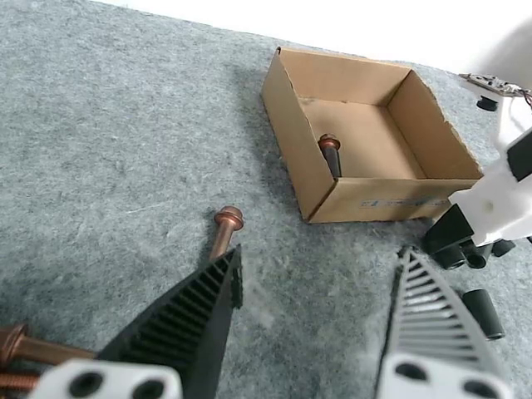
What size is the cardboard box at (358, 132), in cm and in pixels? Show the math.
True size ≈ 16.3 cm
Edges: (275, 135), (453, 130)
Size in the image = √((453 - 275)² + (135 - 130)²) = 178 px
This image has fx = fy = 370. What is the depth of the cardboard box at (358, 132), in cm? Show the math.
Depth = focal length × true size / size in the image = 370 × 16.3 / 178 = 33.9 cm
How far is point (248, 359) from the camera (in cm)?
21.3
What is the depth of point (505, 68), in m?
0.534
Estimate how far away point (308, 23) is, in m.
0.426
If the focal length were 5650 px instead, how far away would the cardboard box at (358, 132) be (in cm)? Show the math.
Depth = focal length × true size / size in the image = 5650 × 16.3 / 178 = 517.4 cm
